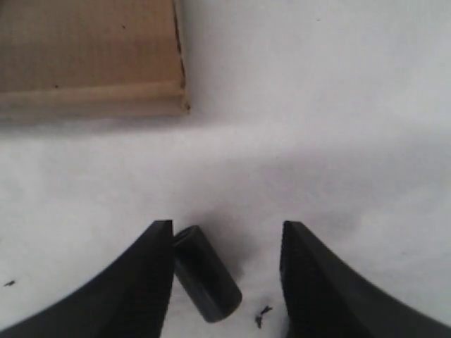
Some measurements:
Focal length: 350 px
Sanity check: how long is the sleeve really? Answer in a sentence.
Based on the photo, the length of the sleeve is estimated at 1.4 inches.
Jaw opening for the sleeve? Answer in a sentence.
In reality, the sleeve is 0.7 inches wide.
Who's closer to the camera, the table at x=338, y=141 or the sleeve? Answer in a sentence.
Of the table and the sleeve, the lower depth value goes to the sleeve.
